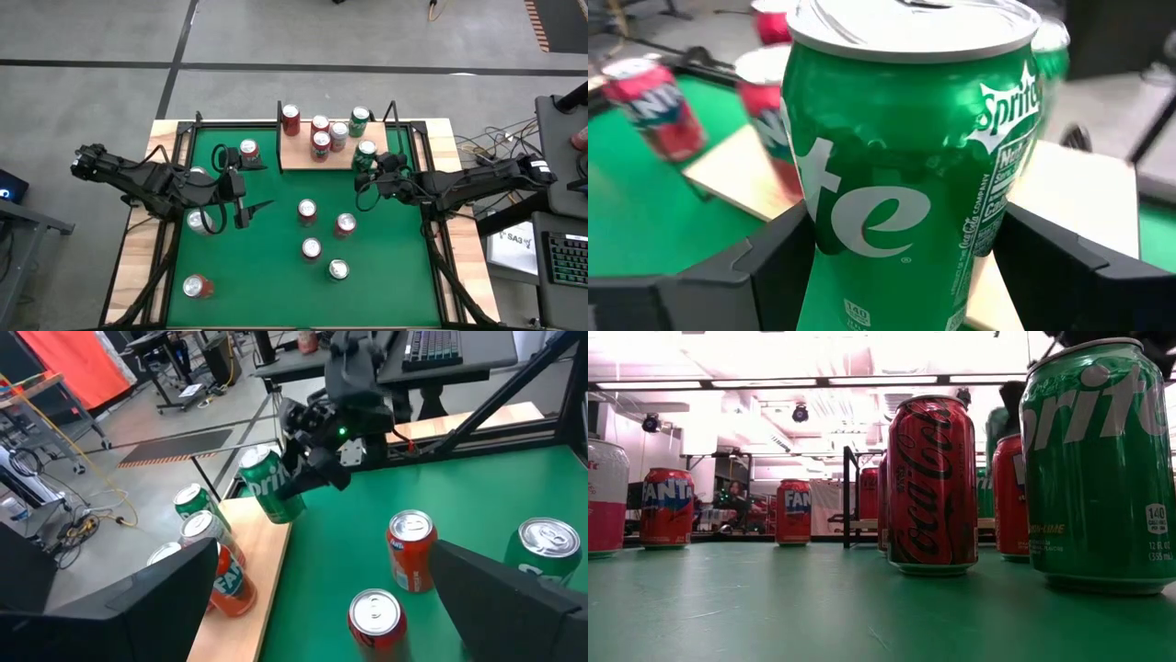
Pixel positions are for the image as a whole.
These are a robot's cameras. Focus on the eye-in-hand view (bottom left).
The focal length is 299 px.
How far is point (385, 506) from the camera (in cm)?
59.6
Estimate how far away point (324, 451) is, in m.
0.388
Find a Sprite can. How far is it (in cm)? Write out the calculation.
Pixel: (271, 486)
Edges: (249, 449), (295, 518)
Span in the image = sqrt((295 - 249)^2 + (518 - 449)^2) = 83 px
Actual span ≈ 12.9 cm
Depth = focal length * actual span / span in the image = 299 * 12.9 / 83 = 46.5 cm
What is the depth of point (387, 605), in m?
0.323
